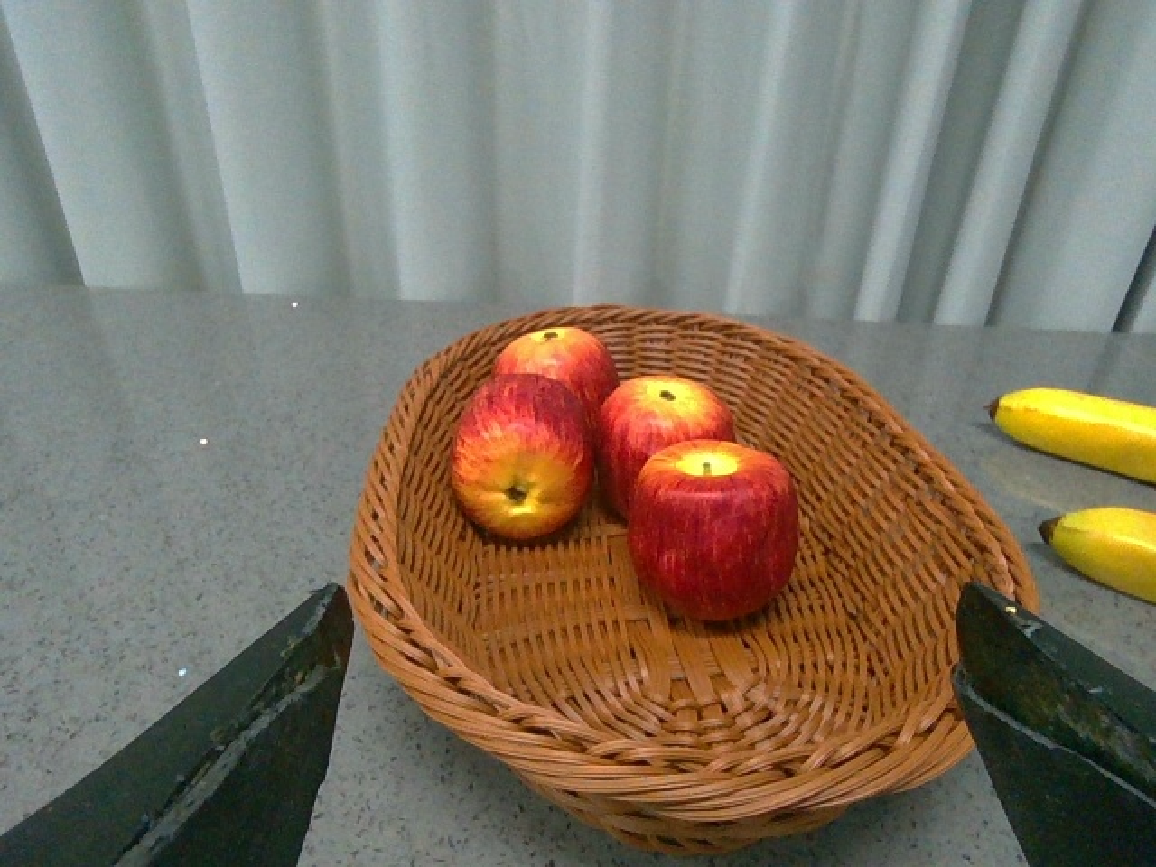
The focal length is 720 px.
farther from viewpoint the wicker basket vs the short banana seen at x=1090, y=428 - The short banana.
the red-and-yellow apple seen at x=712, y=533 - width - 6.4 centimeters.
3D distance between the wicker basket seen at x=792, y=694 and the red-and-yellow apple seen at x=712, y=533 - 6.5 centimeters.
